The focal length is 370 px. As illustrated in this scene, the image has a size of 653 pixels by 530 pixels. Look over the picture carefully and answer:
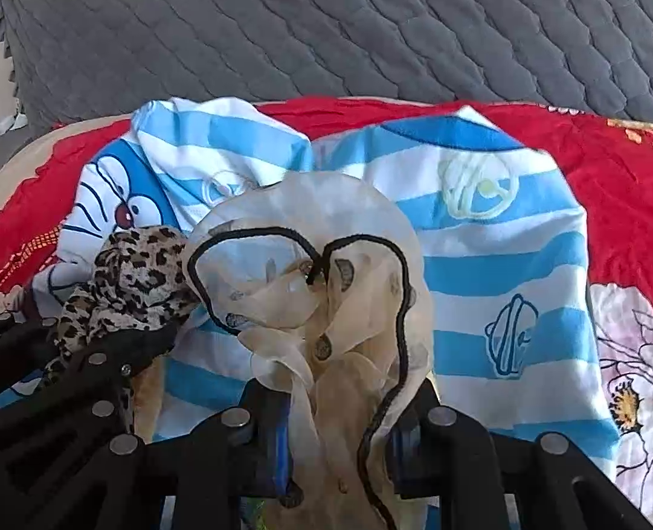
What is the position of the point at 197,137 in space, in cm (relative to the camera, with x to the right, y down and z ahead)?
(-7.9, -7.6, 20.5)

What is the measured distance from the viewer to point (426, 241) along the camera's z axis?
0.188m

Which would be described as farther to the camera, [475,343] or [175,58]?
[175,58]

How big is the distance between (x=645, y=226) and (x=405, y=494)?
0.794ft

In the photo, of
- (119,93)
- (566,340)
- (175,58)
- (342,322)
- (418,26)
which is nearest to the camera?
(342,322)

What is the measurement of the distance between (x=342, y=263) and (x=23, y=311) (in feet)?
0.670

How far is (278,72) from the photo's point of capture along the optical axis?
16.20 inches

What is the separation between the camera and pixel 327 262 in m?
0.097

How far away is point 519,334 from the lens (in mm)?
148

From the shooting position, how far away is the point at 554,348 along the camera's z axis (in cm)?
12.0

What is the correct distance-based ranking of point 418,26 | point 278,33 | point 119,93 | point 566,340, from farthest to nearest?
point 119,93 > point 278,33 > point 418,26 > point 566,340

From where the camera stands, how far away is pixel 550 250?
0.150m

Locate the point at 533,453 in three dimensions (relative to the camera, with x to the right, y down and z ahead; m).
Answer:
(0.044, 0.041, 0.063)

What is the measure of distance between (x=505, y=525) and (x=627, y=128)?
0.372 meters

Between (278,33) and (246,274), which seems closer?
(246,274)

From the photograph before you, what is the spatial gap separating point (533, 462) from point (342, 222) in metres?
0.077

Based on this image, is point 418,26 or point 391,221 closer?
point 391,221

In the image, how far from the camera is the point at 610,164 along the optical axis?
220 millimetres

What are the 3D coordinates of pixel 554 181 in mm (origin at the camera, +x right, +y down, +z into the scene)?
(107, -38, 147)

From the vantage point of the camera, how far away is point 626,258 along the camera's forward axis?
174 millimetres

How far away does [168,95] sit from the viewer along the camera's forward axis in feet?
1.491

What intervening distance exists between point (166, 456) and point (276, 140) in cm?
17.8

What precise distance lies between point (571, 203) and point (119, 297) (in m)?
0.204
